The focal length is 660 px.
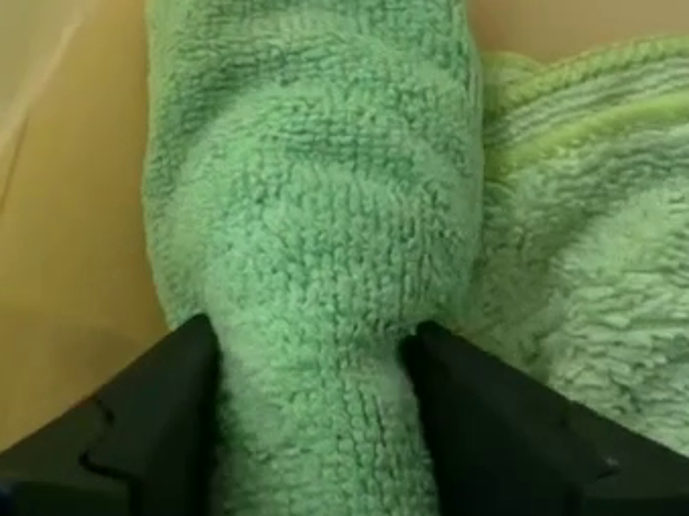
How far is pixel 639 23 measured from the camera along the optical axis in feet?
0.534

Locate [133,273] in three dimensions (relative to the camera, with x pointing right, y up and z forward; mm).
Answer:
(-44, -3, 133)

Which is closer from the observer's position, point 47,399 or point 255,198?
point 255,198

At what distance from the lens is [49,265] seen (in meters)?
0.129

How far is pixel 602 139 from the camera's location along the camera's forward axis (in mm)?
126

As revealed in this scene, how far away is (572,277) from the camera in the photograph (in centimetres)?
12.5

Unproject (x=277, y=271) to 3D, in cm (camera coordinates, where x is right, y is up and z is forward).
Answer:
(-1.0, -0.2, 9.2)

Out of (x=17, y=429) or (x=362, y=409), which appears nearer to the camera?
(x=362, y=409)

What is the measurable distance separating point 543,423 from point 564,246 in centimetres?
6.0

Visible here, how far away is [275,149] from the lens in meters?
0.098

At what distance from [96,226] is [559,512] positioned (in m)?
0.103

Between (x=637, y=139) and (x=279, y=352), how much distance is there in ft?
0.262

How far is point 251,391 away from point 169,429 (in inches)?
0.86

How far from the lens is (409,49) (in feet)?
0.360

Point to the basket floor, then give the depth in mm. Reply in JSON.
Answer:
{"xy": [37, 301], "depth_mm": 128}

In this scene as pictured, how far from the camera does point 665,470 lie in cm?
6.5

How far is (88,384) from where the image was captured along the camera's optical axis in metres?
0.130

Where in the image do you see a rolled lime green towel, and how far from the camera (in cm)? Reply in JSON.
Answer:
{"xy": [305, 169], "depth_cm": 9.7}

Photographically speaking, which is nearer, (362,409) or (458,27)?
(362,409)
